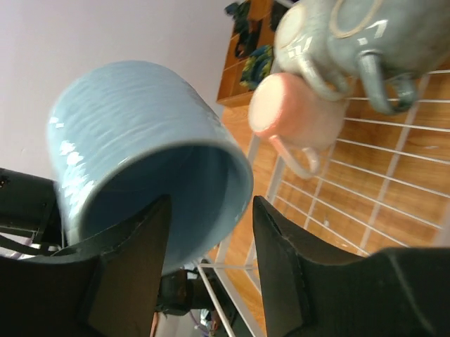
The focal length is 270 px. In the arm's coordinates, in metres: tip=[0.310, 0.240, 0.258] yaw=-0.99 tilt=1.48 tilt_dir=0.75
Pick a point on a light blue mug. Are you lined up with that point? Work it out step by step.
Light blue mug: pixel (135, 137)
Spot straight below the gripper: (234, 207)
Offset right in the picture ≈ 0.033 m, ignoring height (the point only appears left of the landing spot because of the viewpoint)
Offset up in the picture ≈ 0.006 m
Picture right, in the arm's axes = (cos(yaw), sin(yaw)) = (cos(-0.99), sin(-0.99)) = (0.549, -0.836)
Picture up, in the arm's axes = (-sin(yaw), cos(yaw)) = (0.836, 0.549)
Move = offset right * picture right + offset up * picture up = 0.033 * (0.549, -0.836) + 0.006 * (0.836, 0.549) = (0.023, -0.024) m
Goal = tip + move = (0.310, 0.240) + (0.023, -0.024) = (0.333, 0.216) m
Length of the move = sqrt(0.023^2 + (-0.024)^2) = 0.033 m
Lined up (within 0.02 m)? 0.033 >= 0.02, so no
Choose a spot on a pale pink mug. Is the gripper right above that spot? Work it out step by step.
Pale pink mug: pixel (288, 115)
Spot straight below the gripper: (234, 207)
Offset right in the picture ≈ -0.048 m, ignoring height (the point only appears right of the landing spot because of the viewpoint)
Offset up in the picture ≈ 0.143 m
Picture right, in the arm's axes = (cos(yaw), sin(yaw)) = (cos(-0.99), sin(-0.99)) = (0.549, -0.836)
Picture up, in the arm's axes = (-sin(yaw), cos(yaw)) = (0.836, 0.549)
Move = offset right * picture right + offset up * picture up = -0.048 * (0.549, -0.836) + 0.143 * (0.836, 0.549) = (0.093, 0.119) m
Goal = tip + move = (0.310, 0.240) + (0.093, 0.119) = (0.403, 0.359) m
Length of the move = sqrt(0.093^2 + 0.119^2) = 0.151 m
Lined up (within 0.02 m)? 0.151 >= 0.02, so no
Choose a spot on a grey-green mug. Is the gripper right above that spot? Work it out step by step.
Grey-green mug: pixel (387, 42)
Spot straight below the gripper: (234, 207)
Offset right in the picture ≈ 0.066 m
Offset up in the picture ≈ 0.137 m
Picture right, in the arm's axes = (cos(yaw), sin(yaw)) = (cos(-0.99), sin(-0.99)) = (0.549, -0.836)
Picture up, in the arm's axes = (-sin(yaw), cos(yaw)) = (0.836, 0.549)
Move = offset right * picture right + offset up * picture up = 0.066 * (0.549, -0.836) + 0.137 * (0.836, 0.549) = (0.151, 0.020) m
Goal = tip + move = (0.310, 0.240) + (0.151, 0.020) = (0.461, 0.260) m
Length of the move = sqrt(0.151^2 + 0.020^2) = 0.152 m
Lined up (within 0.02 m)? 0.152 >= 0.02, so no
